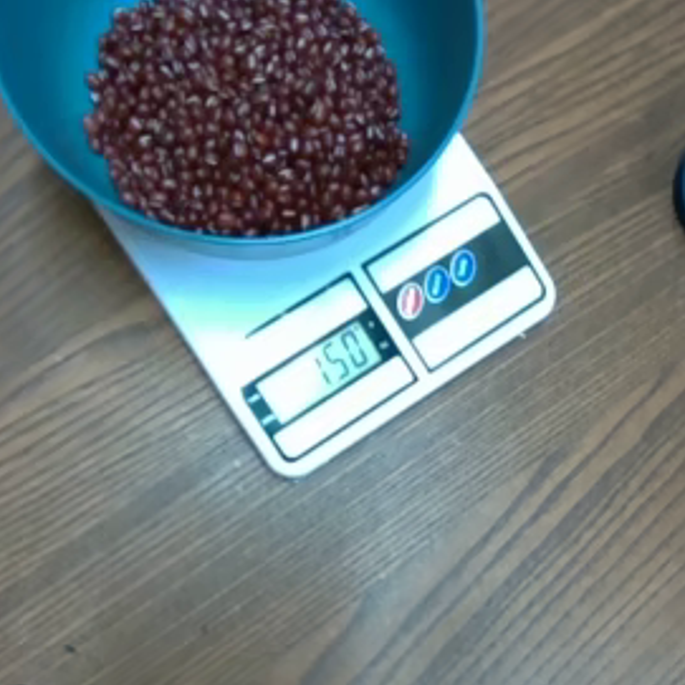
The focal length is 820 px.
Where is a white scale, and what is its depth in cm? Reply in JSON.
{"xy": [334, 329], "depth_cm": 35.5}
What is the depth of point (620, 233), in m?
0.40
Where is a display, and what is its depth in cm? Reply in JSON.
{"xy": [312, 377], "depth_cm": 35.3}
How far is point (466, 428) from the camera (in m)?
0.38
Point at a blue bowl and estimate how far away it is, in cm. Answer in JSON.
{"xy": [59, 64], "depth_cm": 30.7}
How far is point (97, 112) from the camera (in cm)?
32.0
